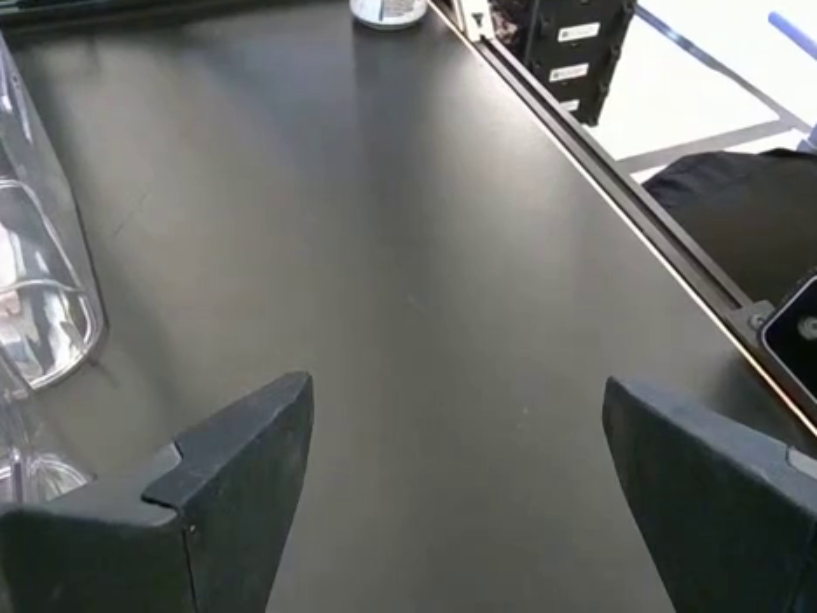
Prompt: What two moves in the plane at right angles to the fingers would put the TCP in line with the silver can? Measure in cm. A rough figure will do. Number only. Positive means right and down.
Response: -2, -11

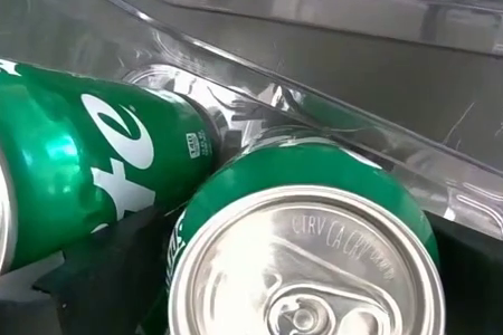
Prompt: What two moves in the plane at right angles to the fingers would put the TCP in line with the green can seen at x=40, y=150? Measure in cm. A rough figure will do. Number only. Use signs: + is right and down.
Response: -6, -3

